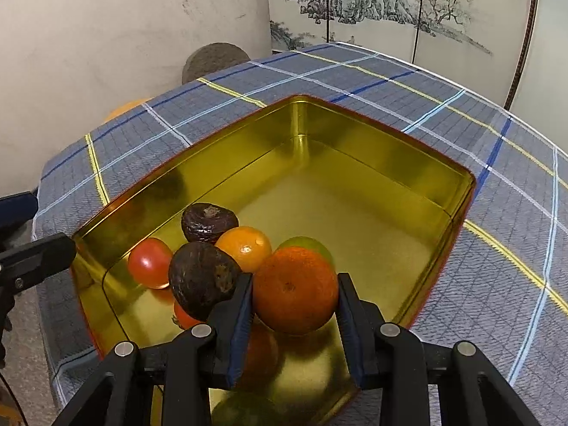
If x-coordinates increased from the right edge toward the left edge, would the orange at 294,284 have a higher x-coordinate than the red tomato at 149,261?
No.

Which object has less sideways clearance from the picture's right border, the orange at 294,284 or the red tomato at 149,261?
The orange.

Using a heat-style depth colormap where near is light and far is dark, would the orange at 294,284 or the red tomato at 149,261 be the lighter patch? Answer the orange at 294,284 or the red tomato at 149,261.
The orange.

